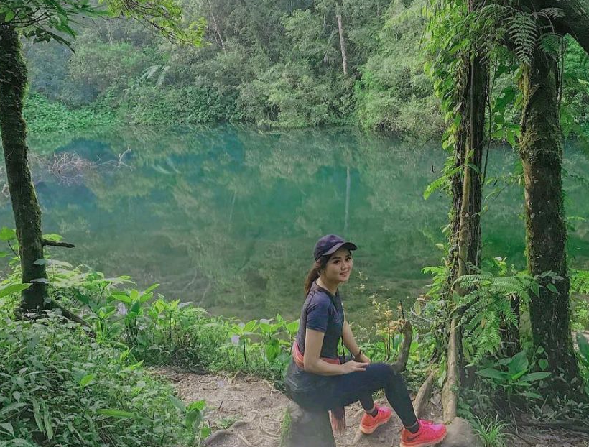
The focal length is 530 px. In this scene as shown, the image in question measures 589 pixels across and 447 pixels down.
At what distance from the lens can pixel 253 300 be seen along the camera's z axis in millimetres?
8360

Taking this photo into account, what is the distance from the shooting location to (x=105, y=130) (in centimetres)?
3275

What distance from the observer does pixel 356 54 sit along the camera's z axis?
2873cm

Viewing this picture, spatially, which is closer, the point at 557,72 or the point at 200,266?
the point at 557,72

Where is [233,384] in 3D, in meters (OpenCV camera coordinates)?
(-0.49, 1.30, 4.38)

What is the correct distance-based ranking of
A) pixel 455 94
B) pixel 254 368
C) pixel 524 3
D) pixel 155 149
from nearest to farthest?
pixel 524 3 → pixel 455 94 → pixel 254 368 → pixel 155 149

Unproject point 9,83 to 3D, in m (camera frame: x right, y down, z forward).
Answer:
(-2.10, -1.03, 3.95)

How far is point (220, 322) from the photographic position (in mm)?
5665

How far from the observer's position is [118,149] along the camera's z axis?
2547 centimetres

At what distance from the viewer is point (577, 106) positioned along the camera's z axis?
3.63 meters

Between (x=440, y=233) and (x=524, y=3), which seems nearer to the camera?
(x=524, y=3)

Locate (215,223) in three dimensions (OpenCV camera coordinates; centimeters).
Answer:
(-199, 1, 1355)

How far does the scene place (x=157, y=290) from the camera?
9.09m

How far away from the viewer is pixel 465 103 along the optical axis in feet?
11.6

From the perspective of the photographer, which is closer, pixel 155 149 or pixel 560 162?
pixel 560 162

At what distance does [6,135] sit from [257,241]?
8.09 metres

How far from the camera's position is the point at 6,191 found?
15.8 m

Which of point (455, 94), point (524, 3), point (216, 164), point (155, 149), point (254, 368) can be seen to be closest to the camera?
point (524, 3)

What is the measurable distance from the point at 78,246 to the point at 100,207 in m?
4.05

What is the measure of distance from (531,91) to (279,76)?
2749 centimetres

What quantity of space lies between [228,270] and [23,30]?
22.2 ft

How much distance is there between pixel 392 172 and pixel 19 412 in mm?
16206

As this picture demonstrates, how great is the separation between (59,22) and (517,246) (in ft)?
30.1
